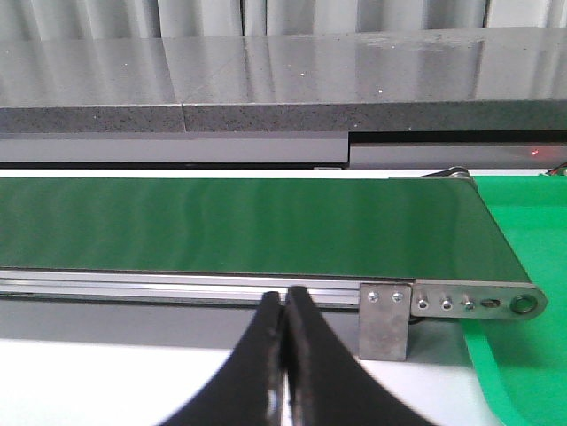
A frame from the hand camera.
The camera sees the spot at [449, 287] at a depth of 28.0 cm.
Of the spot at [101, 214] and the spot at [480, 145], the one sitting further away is the spot at [480, 145].
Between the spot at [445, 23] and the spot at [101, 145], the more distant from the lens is the spot at [445, 23].
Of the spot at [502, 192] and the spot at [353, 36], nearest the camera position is the spot at [502, 192].
